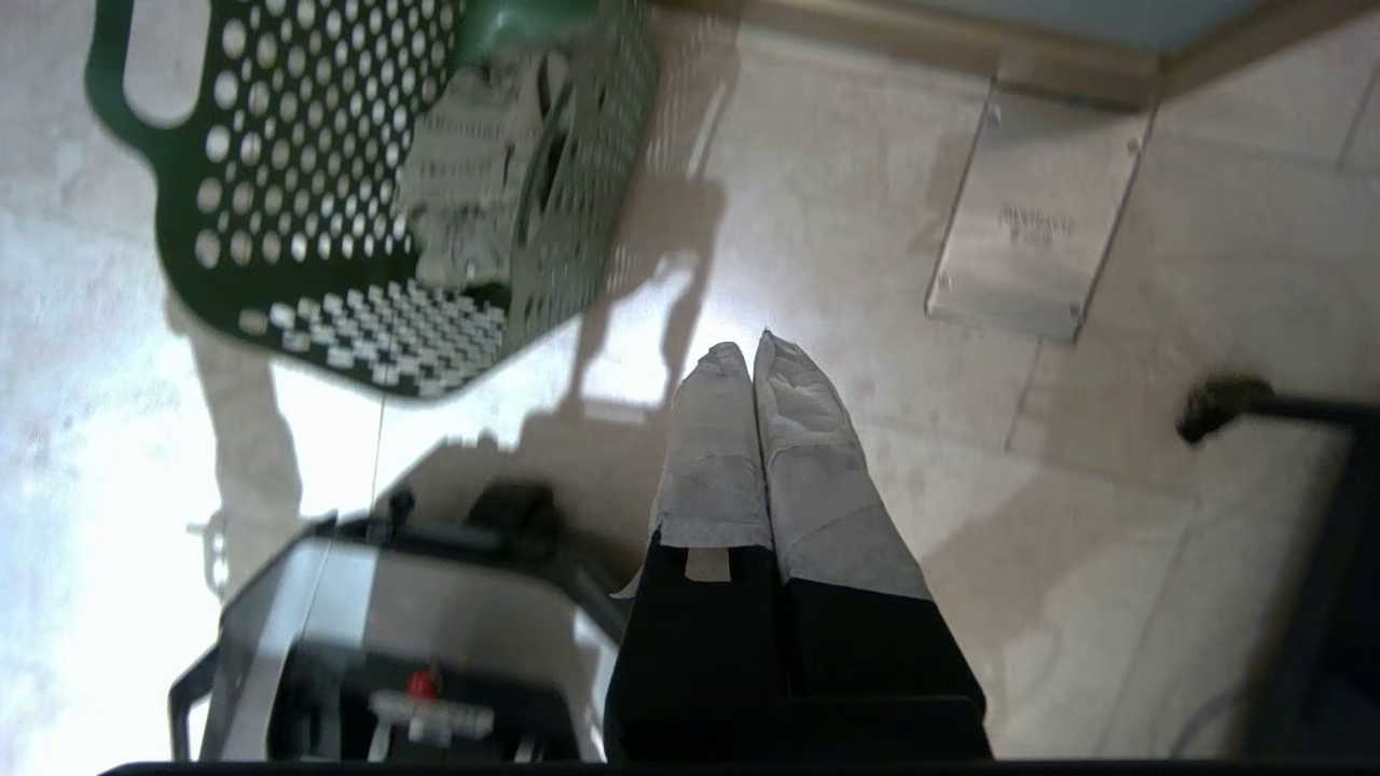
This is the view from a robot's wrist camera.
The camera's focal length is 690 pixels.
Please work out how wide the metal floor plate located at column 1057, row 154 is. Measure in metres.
0.154
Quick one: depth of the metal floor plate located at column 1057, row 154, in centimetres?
68.1
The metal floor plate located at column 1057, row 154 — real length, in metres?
0.225
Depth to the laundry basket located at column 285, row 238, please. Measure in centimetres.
61.0
